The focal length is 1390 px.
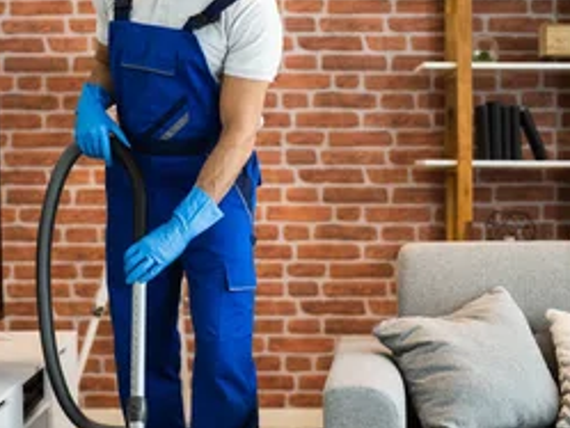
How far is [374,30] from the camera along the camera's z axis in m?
5.05

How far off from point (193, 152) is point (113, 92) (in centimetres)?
31

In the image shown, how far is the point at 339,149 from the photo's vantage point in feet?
16.6

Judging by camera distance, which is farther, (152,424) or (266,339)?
(266,339)

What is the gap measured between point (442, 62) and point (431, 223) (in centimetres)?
60

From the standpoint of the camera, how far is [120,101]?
342 cm

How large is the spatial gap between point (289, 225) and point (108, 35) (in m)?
1.74

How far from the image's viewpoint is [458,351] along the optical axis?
314 centimetres

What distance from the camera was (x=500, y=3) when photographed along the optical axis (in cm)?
504

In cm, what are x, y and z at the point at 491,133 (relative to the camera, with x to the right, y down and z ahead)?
(71, -28, 480)

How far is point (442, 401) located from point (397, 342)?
218 millimetres

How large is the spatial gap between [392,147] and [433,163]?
32cm

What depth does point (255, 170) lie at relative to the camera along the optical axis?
350 cm

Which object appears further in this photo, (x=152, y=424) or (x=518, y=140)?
(x=518, y=140)

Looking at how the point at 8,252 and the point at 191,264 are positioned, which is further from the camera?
the point at 8,252

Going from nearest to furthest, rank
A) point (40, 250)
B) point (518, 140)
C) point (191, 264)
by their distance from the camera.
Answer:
point (40, 250), point (191, 264), point (518, 140)

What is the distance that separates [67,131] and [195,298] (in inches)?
72.1

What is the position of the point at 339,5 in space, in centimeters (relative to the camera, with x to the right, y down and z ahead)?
(20, -75, 503)

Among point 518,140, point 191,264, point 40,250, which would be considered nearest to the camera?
point 40,250

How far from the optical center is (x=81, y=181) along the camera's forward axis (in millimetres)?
5046

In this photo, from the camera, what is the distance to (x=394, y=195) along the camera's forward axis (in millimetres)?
5070

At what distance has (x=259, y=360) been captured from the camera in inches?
199

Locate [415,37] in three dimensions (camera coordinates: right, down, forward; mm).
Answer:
(474, -639, 5049)
